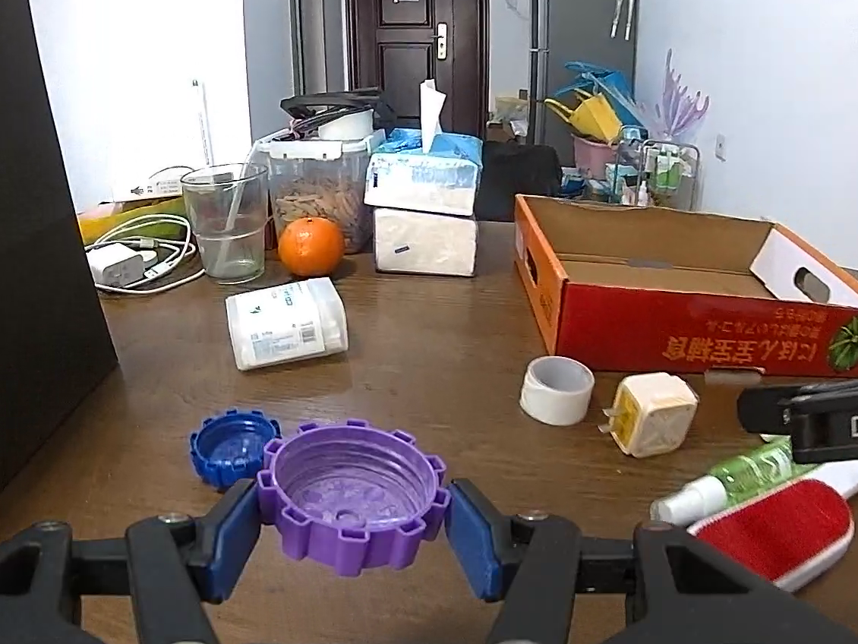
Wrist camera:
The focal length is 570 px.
- Is the purple cap at x=351, y=495 to the left or right of the white cap at x=701, y=498 in the image?
- Left
- To get the white cap at x=701, y=498 onto the box at x=630, y=289, is the required image direction down or up?
- Up
- From the box at x=630, y=289 to the purple cap at x=351, y=495: what is the 3D move in camera-relative left/right, up/down and forward/back? Answer in mm.
- Left by 189 mm, then down by 83 mm, then back by 201 mm
